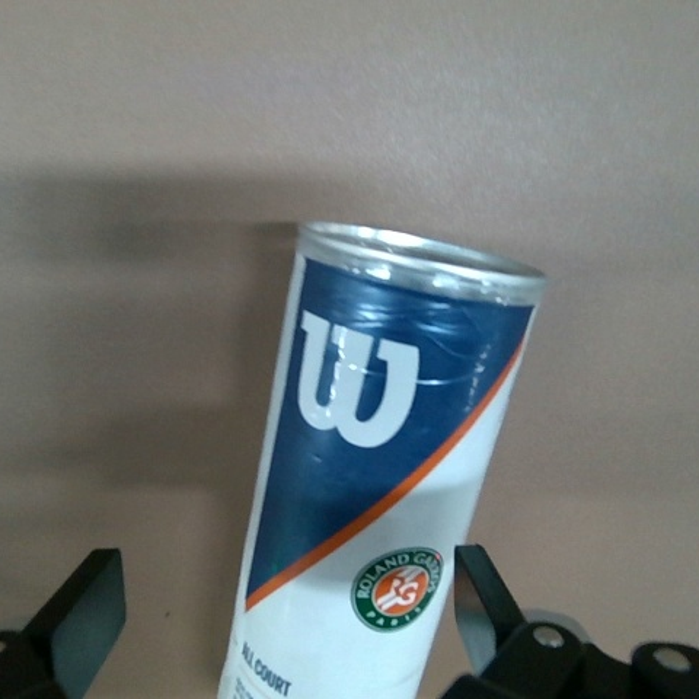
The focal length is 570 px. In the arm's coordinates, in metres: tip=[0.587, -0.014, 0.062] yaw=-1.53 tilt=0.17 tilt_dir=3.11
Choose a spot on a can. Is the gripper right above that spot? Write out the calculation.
Can: at (405, 328)
Going straight down, the gripper lands at: (290, 549)
Offset right in the picture ≈ 0.031 m
Offset up in the picture ≈ 0.068 m
Picture right, in the arm's axes = (cos(yaw), sin(yaw)) = (cos(-1.53), sin(-1.53)) = (0.041, -0.999)
Picture up, in the arm's axes = (-sin(yaw), cos(yaw)) = (0.999, 0.041)
Move = offset right × picture right + offset up × picture up = 0.031 × (0.041, -0.999) + 0.068 × (0.999, 0.041) = (0.069, -0.028) m
New position = tip + move = (0.587, -0.014) + (0.069, -0.028) = (0.656, -0.042) m
Length of the move = √(0.069² + (-0.028)²) = 0.074 m
Lined up (within 0.02 m)? 0.074 ≥ 0.02, so no
